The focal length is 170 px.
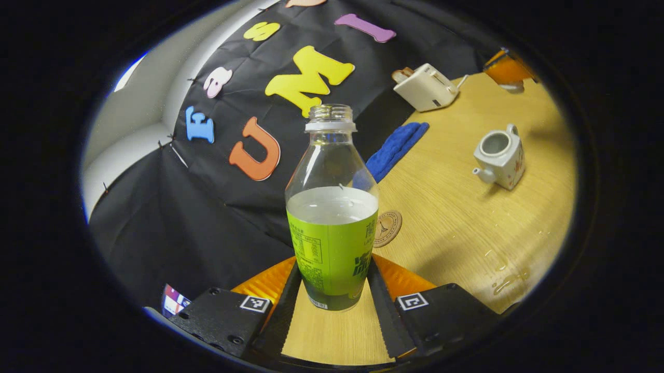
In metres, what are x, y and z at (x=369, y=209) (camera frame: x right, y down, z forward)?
(0.021, 0.012, 0.093)

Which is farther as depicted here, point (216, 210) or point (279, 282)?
point (216, 210)

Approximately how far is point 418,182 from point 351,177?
0.294 meters

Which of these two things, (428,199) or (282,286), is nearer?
(282,286)

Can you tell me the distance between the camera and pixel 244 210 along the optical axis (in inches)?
32.87

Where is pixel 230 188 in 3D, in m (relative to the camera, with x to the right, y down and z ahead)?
(-0.573, -0.011, 0.798)

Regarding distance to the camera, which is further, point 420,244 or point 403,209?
point 403,209

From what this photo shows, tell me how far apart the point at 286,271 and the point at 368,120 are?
0.668m

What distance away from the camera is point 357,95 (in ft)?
1.884

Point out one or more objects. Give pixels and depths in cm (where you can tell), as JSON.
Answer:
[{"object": "small teapot lid", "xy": [510, 86]}, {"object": "clear water bottle", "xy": [332, 227]}, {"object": "round coaster", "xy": [386, 227], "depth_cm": 30.5}, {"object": "white teapot", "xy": [498, 156]}]

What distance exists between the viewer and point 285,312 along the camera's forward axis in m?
0.068

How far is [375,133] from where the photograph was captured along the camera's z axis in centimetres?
64.1

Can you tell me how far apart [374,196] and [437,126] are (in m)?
0.466

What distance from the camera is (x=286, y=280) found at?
99 millimetres

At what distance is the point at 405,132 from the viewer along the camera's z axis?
0.478 meters

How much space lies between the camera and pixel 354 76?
53.7 cm

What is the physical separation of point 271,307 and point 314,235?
0.182 feet

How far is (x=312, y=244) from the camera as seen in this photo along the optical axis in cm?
9.3
